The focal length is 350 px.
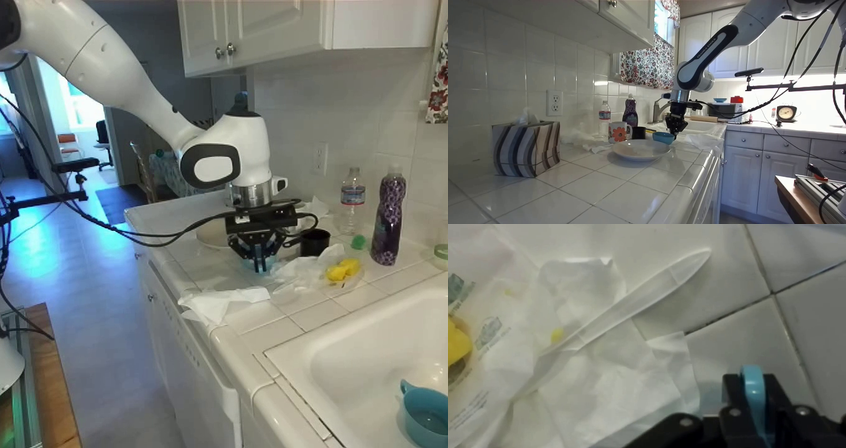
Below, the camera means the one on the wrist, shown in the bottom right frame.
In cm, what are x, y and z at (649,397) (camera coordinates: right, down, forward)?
(0.2, 3.5, 19.8)

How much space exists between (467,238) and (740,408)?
0.154m

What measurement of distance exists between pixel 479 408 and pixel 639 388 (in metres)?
0.087

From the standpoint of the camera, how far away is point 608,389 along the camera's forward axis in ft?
0.657

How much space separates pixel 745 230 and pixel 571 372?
0.392 feet

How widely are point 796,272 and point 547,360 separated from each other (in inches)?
5.38

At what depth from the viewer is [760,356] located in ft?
0.595

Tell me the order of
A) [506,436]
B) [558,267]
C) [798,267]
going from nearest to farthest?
[798,267], [558,267], [506,436]

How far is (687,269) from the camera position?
0.564ft

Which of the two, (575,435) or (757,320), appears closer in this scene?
(757,320)

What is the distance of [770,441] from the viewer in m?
0.135

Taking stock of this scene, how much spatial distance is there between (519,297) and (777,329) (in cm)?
13.4

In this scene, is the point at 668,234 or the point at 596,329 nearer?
the point at 668,234

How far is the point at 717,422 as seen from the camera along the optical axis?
0.415 ft

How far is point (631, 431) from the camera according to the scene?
7.93 inches

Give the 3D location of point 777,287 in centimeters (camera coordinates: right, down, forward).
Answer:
(6.5, -2.4, 16.7)

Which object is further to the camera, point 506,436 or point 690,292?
point 506,436

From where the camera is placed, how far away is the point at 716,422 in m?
0.127

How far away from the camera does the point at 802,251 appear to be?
0.522ft

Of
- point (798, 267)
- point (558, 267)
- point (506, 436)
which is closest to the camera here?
point (798, 267)

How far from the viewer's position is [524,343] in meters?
0.186

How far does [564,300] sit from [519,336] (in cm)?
2.9

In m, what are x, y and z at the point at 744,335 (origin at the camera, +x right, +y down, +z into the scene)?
(0.051, 0.000, 0.179)
